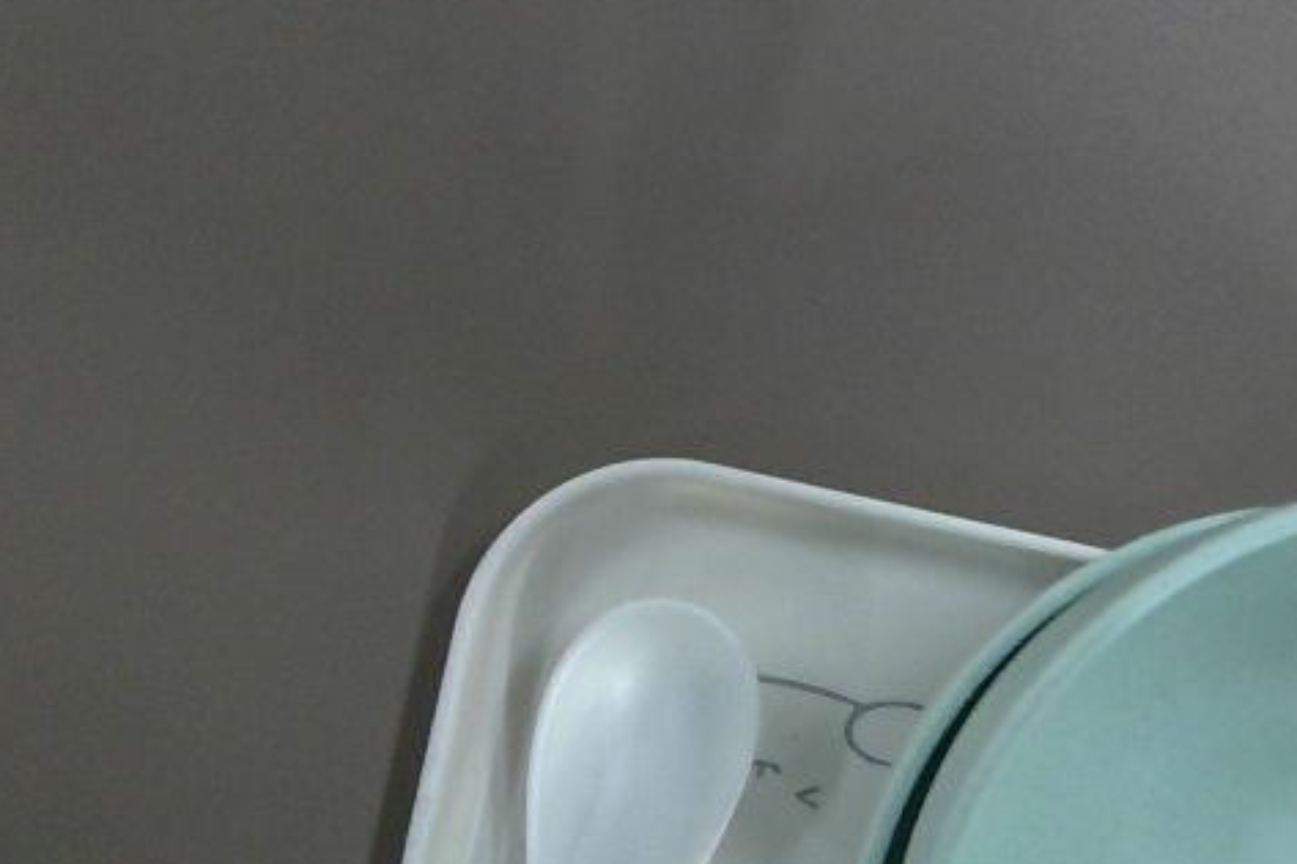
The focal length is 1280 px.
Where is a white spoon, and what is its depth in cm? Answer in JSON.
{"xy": [643, 750], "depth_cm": 21.1}
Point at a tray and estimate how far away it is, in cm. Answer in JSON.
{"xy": [854, 599], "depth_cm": 22.8}
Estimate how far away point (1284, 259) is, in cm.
23.8
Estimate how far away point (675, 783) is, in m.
0.212
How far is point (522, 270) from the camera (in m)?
0.222
